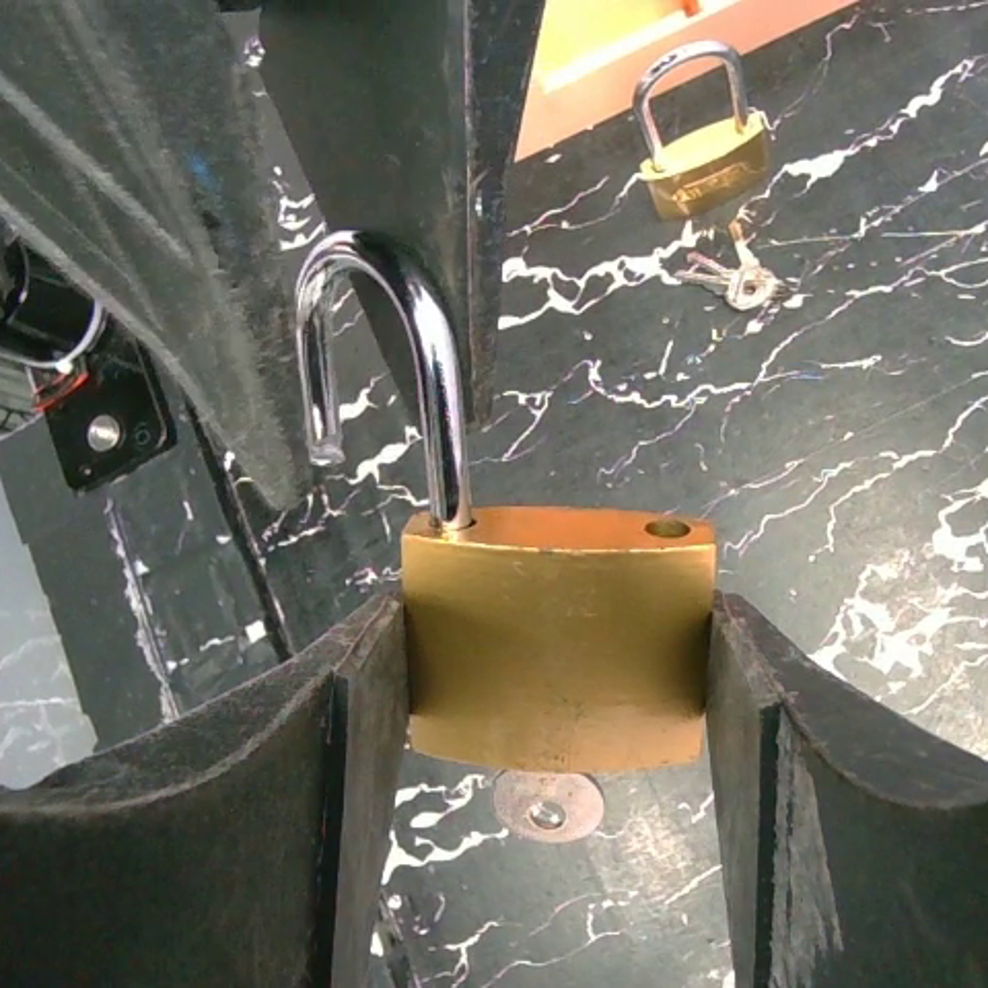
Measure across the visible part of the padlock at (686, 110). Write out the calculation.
Real size ≈ 7.9 cm
Edge pixels: (664, 56), (724, 200)
Size in the image = √((724 − 664)² + (200 − 56)²) = 156 px
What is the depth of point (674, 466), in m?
0.429
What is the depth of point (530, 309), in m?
0.455
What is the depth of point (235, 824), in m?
0.070
